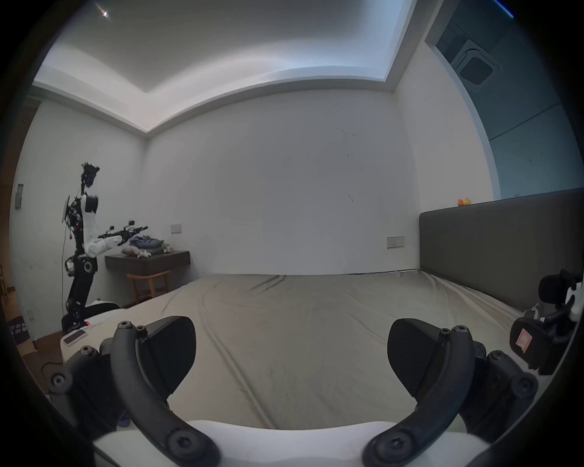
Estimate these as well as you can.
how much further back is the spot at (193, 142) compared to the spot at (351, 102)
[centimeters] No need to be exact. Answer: around 22 cm
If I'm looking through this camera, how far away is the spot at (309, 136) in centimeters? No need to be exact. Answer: around 140 cm
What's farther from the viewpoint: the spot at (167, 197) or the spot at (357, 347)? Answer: the spot at (167, 197)
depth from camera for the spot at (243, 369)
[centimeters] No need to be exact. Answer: around 39 cm
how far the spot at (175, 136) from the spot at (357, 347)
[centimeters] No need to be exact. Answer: around 256 cm
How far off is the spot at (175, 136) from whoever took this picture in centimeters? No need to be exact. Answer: around 160 cm
